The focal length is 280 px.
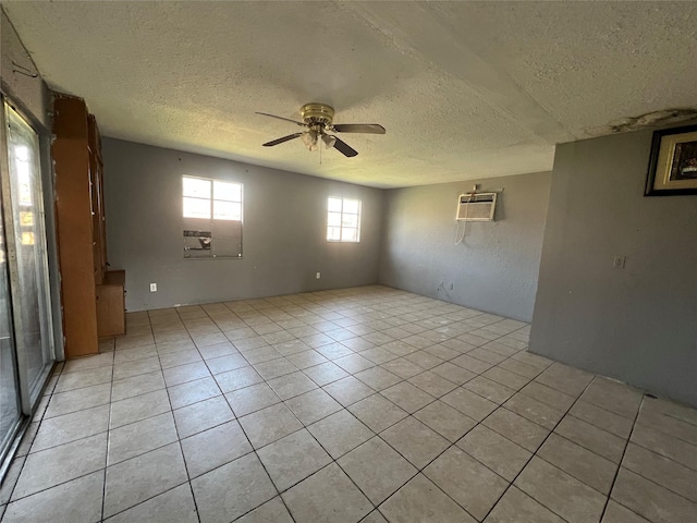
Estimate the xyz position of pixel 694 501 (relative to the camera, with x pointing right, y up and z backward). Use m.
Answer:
(1.76, -1.22, -1.42)

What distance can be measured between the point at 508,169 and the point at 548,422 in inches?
131

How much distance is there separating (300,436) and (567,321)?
2.85m

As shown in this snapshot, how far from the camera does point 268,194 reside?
4758mm

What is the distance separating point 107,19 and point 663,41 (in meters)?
2.73

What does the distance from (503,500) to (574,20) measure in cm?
226

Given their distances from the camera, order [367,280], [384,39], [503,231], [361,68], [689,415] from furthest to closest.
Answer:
[367,280] > [503,231] > [689,415] > [361,68] > [384,39]

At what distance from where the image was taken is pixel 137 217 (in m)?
3.74

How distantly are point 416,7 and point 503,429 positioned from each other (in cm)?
245

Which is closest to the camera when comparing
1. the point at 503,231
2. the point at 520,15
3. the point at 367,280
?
the point at 520,15

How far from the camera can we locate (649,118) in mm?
2160

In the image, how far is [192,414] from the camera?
6.11ft

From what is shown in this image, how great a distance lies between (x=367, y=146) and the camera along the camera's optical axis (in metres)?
3.27

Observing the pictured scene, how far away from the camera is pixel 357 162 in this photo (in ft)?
13.4

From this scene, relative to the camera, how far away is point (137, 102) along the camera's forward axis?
2391 mm

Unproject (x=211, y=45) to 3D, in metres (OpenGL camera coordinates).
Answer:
(-0.77, 1.22, -1.57)

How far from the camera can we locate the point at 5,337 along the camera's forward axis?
1596mm

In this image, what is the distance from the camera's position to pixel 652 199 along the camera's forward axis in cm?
238

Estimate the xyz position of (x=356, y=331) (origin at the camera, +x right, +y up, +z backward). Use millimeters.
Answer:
(103, -888, -3521)

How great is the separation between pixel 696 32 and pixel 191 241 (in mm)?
4913

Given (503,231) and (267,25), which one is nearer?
(267,25)

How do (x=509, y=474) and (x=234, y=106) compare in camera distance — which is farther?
(x=234, y=106)

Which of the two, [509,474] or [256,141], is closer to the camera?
[509,474]
